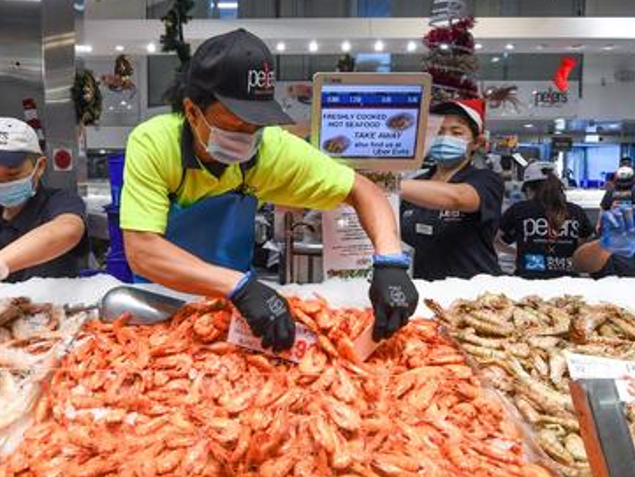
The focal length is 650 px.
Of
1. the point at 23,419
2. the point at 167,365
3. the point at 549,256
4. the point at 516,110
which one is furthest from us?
the point at 516,110

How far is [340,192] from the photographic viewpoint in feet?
7.23

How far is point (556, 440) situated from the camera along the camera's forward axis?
142cm

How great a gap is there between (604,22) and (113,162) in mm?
10281

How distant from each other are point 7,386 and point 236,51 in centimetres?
105

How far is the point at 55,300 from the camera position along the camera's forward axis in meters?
2.16

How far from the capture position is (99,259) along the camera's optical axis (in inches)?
243

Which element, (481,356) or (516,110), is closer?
(481,356)

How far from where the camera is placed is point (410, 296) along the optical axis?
5.96ft

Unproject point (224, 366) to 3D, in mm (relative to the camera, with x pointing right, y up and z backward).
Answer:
(-243, -334, -1668)

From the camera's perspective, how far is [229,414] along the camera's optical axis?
1.44m

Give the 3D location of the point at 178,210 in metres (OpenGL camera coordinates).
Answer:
(-0.47, 0.10, -2.16)

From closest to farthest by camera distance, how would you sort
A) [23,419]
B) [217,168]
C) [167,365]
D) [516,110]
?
[23,419] → [167,365] → [217,168] → [516,110]

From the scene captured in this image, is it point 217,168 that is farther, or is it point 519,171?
point 519,171

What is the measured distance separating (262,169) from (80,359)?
2.83 feet

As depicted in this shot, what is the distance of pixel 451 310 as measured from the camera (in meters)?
2.22

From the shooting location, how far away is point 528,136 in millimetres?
16278

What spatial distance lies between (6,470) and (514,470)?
3.22 feet

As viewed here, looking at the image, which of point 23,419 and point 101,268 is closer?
point 23,419

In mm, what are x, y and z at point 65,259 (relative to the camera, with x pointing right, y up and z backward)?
(-1251, -104, -3106)

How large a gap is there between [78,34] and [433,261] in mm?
3247

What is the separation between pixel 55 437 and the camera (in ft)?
4.30

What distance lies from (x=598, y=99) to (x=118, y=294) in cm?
1569
